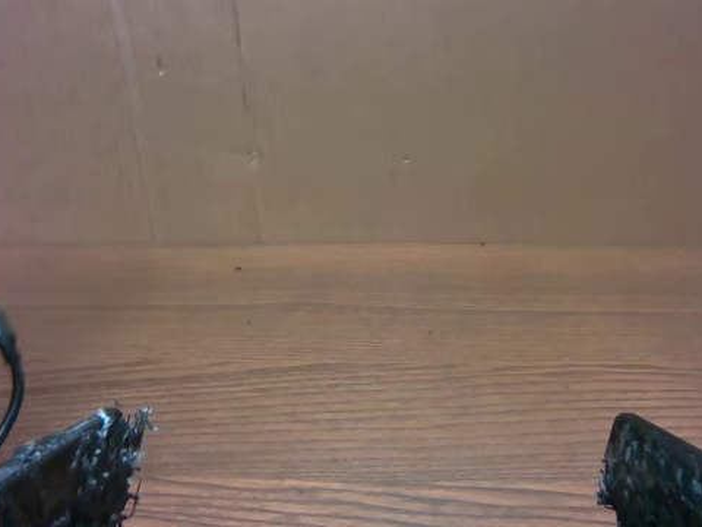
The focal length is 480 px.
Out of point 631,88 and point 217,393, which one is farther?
point 631,88

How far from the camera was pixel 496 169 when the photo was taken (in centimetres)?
57.8

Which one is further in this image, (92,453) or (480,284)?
(480,284)

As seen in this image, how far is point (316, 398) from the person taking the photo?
1.213 feet

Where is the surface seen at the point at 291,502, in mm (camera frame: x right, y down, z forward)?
(-36, 145, 290)

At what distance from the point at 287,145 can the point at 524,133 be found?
289 mm

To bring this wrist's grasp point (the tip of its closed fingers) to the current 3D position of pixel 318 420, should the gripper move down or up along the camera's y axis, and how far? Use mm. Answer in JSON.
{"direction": "down", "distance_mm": 80}

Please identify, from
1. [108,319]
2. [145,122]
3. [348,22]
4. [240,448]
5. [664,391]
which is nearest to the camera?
[240,448]

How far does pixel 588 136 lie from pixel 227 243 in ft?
1.579

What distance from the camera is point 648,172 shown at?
0.560 metres

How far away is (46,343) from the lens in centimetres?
46.0

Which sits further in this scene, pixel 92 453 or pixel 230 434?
pixel 230 434

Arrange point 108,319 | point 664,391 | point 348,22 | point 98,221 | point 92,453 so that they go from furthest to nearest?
point 98,221 → point 348,22 → point 108,319 → point 664,391 → point 92,453

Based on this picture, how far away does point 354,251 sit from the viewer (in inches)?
24.17

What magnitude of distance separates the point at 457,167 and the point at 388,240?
0.131 m

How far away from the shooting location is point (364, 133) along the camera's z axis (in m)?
0.578

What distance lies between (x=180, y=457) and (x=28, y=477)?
0.284 m

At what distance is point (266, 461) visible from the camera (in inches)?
12.54

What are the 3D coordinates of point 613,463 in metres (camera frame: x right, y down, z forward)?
(0.051, 0.039, 0.089)

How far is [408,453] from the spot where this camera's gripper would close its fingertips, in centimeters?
24.3

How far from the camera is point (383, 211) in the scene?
617 mm

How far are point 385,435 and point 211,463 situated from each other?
11.8 cm

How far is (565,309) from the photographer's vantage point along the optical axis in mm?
465

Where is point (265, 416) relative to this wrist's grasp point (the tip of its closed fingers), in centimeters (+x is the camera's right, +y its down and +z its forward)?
(-6.8, 7.9, 26.2)

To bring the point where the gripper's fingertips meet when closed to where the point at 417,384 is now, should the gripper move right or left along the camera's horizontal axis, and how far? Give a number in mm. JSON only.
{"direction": "right", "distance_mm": 48}

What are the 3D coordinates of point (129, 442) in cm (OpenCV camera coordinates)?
(-4.2, 3.4, 9.2)

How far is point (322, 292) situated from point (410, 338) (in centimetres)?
12.7
